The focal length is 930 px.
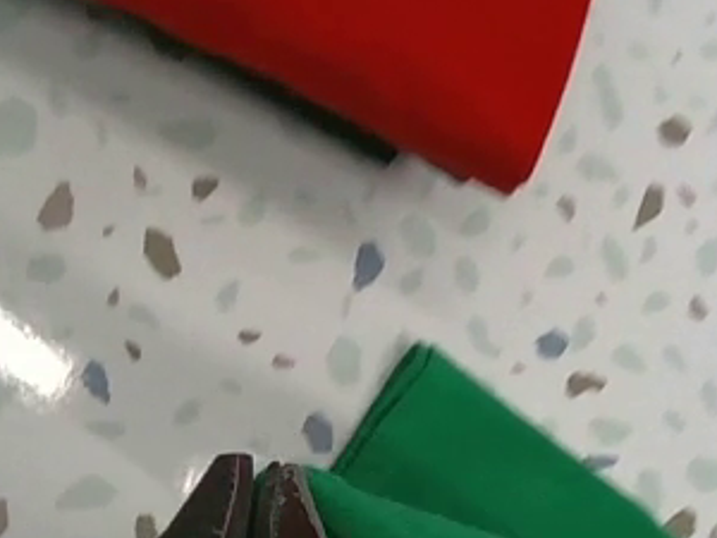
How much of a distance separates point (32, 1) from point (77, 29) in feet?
0.068

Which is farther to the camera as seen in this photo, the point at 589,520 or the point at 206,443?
the point at 589,520

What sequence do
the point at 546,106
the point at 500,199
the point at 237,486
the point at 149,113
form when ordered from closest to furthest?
the point at 237,486 < the point at 546,106 < the point at 149,113 < the point at 500,199

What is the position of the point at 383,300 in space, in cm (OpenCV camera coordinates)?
(1.0, 1.3, 38.7)

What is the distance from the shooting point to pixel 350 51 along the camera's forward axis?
301mm

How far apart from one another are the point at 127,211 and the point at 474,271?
148 millimetres

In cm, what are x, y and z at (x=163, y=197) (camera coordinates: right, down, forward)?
(-7.7, -2.8, 36.7)

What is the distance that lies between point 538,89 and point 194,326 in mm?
152

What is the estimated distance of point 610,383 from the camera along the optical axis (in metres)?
0.413

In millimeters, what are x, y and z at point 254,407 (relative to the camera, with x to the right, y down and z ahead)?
(-40, 53, 354)

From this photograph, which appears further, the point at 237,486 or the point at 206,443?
the point at 206,443

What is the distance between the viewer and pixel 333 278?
0.382 meters

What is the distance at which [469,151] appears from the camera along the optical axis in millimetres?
313

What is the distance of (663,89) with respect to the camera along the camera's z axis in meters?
0.473

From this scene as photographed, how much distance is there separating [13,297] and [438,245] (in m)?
0.176

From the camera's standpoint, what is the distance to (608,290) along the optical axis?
427 millimetres

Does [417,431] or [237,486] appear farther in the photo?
[417,431]

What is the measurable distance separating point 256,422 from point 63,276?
0.299 feet

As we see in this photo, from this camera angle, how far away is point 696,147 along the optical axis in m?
0.470

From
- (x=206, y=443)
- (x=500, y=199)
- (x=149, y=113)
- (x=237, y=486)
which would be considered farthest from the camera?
(x=500, y=199)

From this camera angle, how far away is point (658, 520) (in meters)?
0.400

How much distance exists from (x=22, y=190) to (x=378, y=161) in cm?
14.7

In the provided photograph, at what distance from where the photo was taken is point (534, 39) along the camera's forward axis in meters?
0.319
